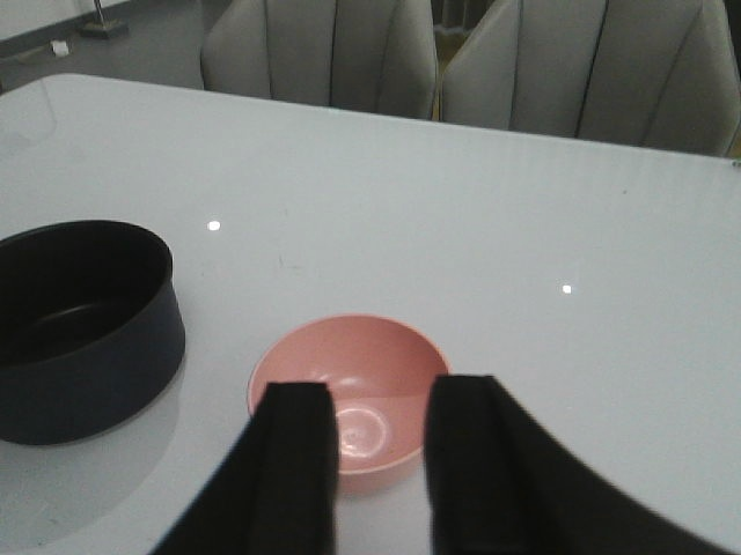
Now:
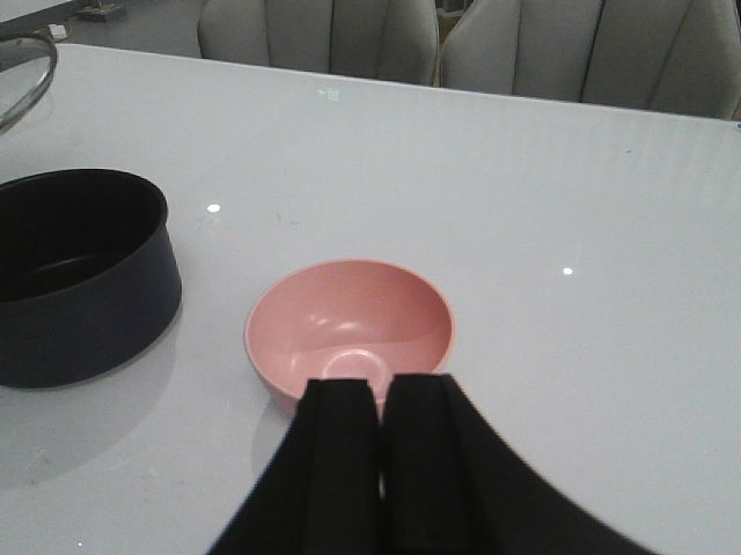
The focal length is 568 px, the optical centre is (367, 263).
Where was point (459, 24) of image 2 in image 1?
[458, 55]
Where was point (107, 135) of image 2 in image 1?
[110, 172]
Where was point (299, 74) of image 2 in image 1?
[300, 106]
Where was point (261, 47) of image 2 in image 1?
[262, 75]
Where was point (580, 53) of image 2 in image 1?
[577, 84]
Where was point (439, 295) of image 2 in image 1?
[439, 354]
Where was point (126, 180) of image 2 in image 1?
[131, 233]
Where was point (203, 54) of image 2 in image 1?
[204, 82]
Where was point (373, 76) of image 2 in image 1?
[373, 104]
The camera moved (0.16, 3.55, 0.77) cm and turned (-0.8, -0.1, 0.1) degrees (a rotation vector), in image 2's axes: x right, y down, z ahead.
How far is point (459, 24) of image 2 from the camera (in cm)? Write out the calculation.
Same point in image 1: (458, 55)
Lens distortion: small
Without the rotation = (458, 55) rotated by (0.8, 0.1, -0.1) degrees = (459, 46)
Shift in y = 46 - 24 = 22 px
Pixels from centre = 46 - 263 = -217 px
Depth = (focal length * move down - pixels from centre * move ahead) / shift = (568 * 3.55 - (-217) * 0.77) / 22 = (2016.4 - (-167.09)) / 22 = 2183.49 / 22 = 99.2 cm
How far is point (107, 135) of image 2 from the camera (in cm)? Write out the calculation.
Same point in image 1: (110, 172)
Lens distortion: small
Without the rotation = (110, 172) rotated by (0.8, 0.1, -0.1) degrees = (110, 164)
Shift in y = 164 - 135 = 29 px
Pixels from centre = 164 - 263 = -99 px
Depth = (focal length * move down - pixels from centre * move ahead) / shift = (568 * 3.55 - (-99) * 0.77) / 29 = (2016.4 - (-76.23)) / 29 = 2092.63 / 29 = 72.2 cm
